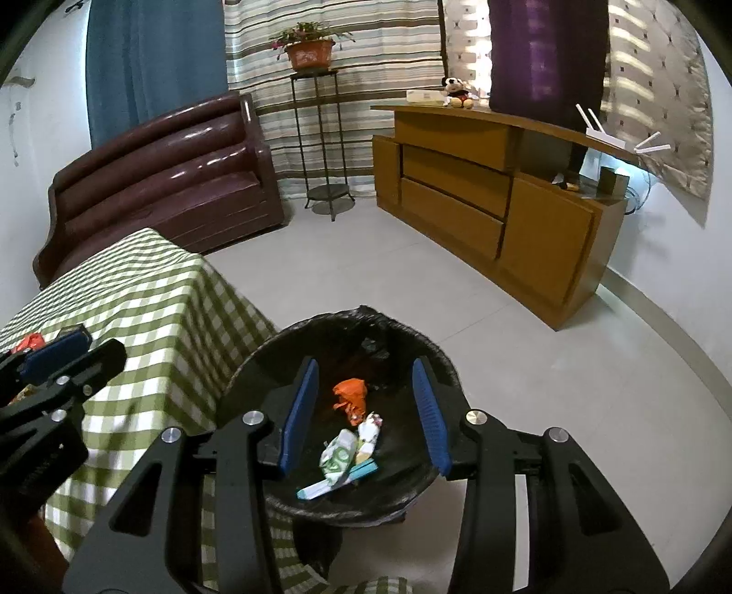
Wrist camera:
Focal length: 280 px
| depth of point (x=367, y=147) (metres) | 1.7 |
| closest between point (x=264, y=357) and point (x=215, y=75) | point (x=264, y=357) |
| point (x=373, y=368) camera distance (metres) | 0.3 |
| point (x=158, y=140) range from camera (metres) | 1.4 |
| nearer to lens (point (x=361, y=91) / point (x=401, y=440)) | point (x=401, y=440) |
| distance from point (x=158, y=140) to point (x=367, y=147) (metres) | 1.6 |
